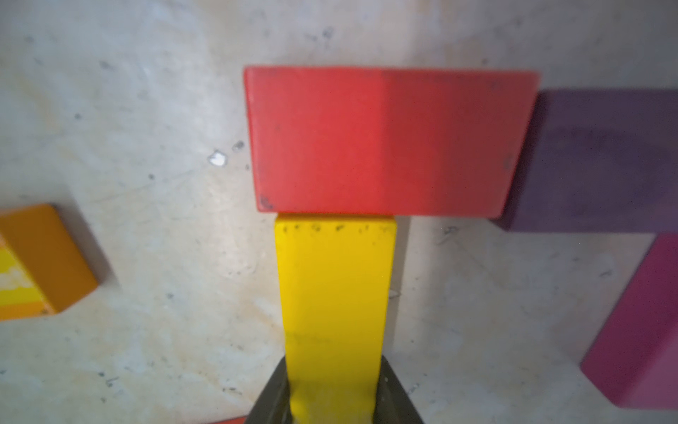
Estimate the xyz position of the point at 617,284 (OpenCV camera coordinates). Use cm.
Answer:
(9.3, 1.9, 7.8)

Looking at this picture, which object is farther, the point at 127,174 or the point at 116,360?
the point at 116,360

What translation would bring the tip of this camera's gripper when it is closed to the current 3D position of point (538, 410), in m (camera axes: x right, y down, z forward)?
(0.088, 0.026, 0.008)

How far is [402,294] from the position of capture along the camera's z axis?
8.1cm

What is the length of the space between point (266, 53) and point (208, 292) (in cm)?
7.1

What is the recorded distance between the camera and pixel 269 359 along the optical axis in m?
0.09

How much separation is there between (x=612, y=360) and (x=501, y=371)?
0.113 feet

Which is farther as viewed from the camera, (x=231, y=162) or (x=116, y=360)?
(x=116, y=360)

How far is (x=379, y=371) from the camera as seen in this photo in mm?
77

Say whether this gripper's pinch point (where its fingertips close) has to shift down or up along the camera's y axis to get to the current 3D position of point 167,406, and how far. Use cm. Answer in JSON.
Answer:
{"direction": "down", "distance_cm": 2.6}

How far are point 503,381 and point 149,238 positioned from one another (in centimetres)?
14.1

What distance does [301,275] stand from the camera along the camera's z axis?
65 millimetres

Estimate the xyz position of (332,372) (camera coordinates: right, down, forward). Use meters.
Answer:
(-0.001, 0.045, 0.077)

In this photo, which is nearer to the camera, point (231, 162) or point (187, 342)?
point (231, 162)

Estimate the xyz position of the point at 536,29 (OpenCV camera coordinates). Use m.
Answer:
(0.045, -0.040, 0.054)

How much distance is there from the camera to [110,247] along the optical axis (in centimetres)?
7.6

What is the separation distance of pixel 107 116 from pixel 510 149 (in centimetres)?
9.9

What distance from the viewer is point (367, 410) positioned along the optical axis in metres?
0.08

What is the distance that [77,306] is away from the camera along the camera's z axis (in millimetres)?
85

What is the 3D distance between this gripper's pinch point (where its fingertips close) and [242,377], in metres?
0.04

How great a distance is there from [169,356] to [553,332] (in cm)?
14.7

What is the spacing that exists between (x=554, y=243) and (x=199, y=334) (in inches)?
4.88

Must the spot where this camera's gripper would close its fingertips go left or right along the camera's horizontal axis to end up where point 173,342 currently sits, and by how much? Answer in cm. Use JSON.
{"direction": "left", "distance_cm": 6.3}

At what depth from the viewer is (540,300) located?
0.265ft

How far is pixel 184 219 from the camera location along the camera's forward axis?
72mm
